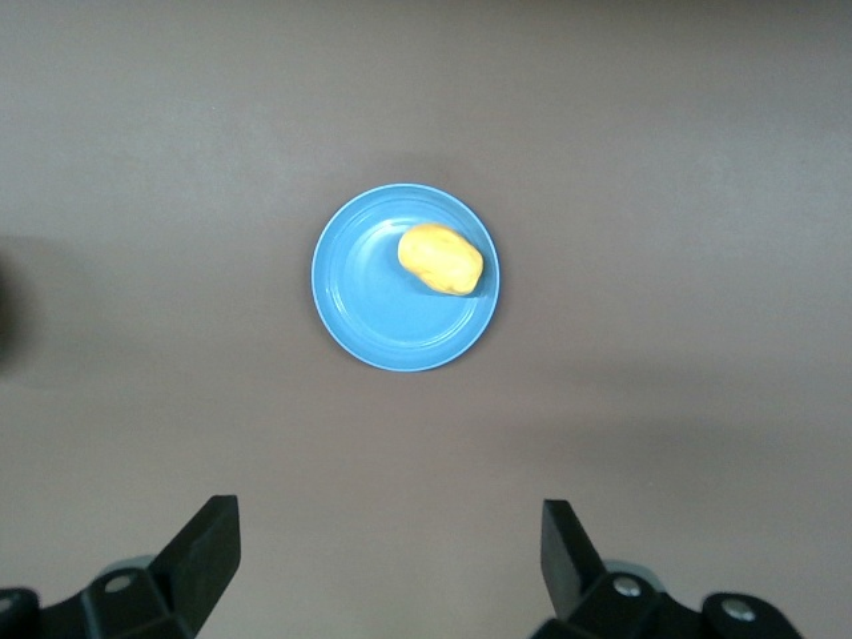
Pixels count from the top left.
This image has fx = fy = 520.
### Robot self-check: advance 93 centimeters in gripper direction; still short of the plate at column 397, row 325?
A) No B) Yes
A) No

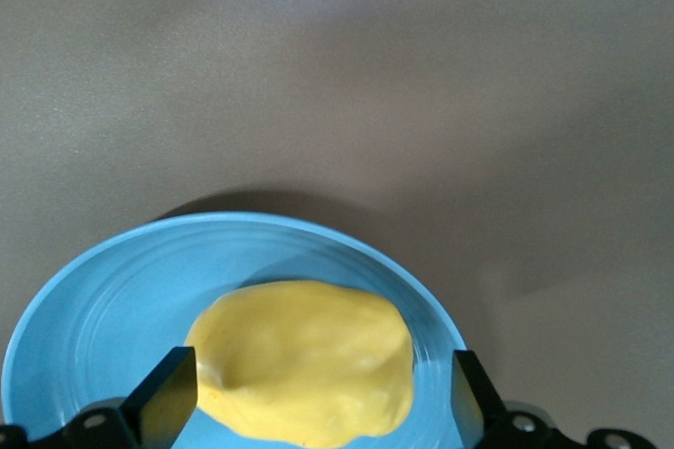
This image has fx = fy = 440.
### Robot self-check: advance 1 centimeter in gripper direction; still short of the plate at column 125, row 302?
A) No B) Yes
B) Yes

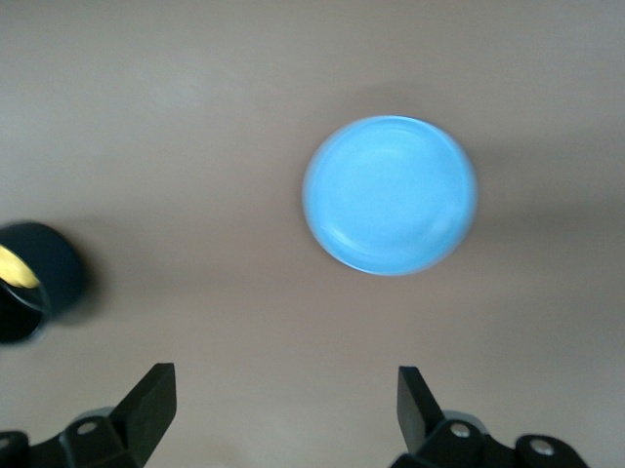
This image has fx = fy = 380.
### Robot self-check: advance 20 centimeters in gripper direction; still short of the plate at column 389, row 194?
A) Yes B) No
A) Yes

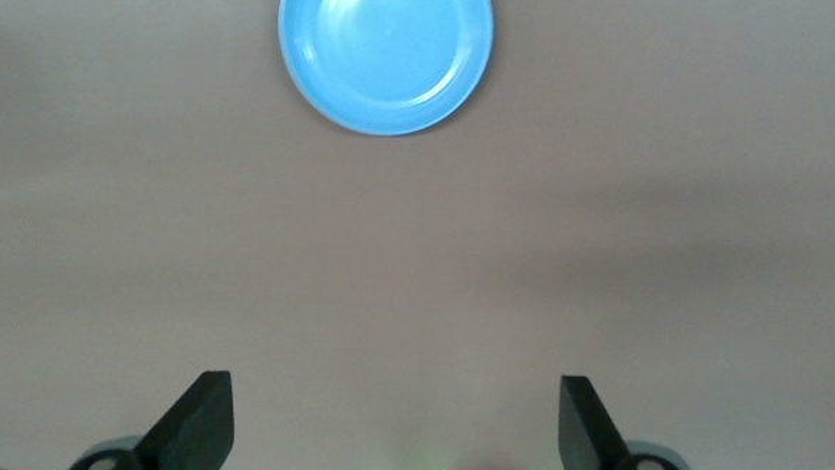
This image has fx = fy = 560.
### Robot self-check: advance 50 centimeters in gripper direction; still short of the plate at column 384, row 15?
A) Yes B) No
B) No

